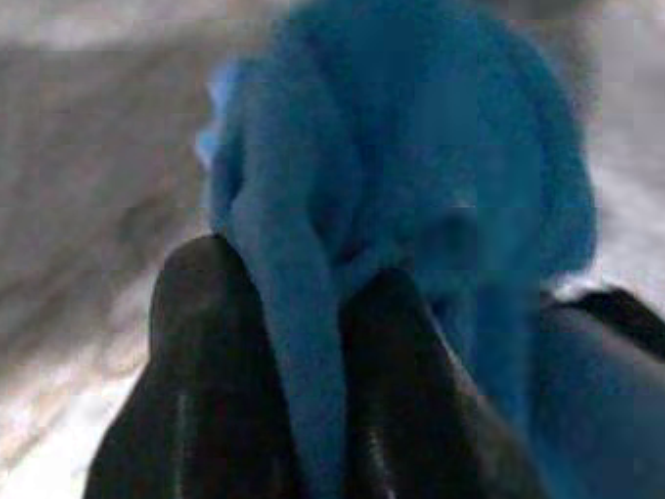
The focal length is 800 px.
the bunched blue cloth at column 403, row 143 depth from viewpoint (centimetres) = 9.3
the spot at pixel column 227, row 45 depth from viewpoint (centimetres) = 62.8
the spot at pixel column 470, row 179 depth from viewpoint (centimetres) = 10.0
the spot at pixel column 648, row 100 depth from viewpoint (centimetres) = 62.1
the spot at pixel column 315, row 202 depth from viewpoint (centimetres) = 8.0
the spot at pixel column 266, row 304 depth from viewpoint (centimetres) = 6.7
